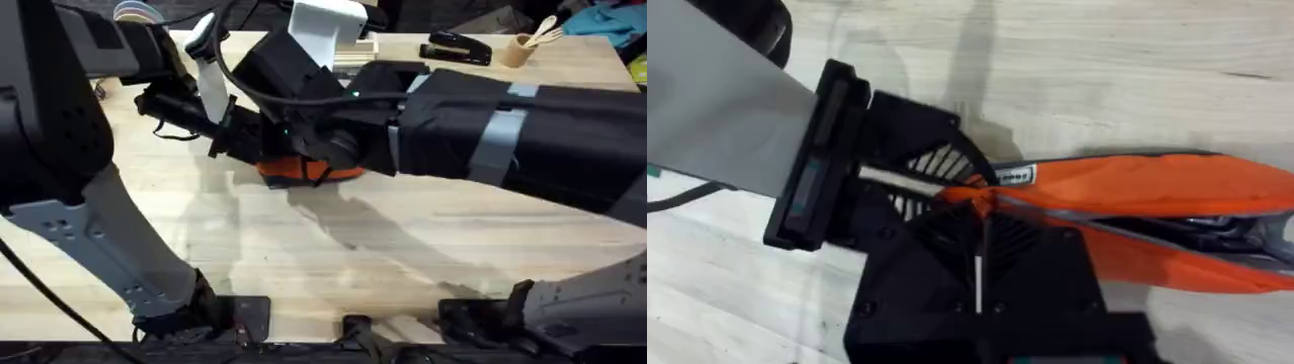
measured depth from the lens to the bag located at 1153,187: 21.6cm.
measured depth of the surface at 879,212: 19.6cm.
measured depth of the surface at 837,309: 37.7cm.
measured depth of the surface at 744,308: 41.8cm.
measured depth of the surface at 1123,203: 21.1cm.
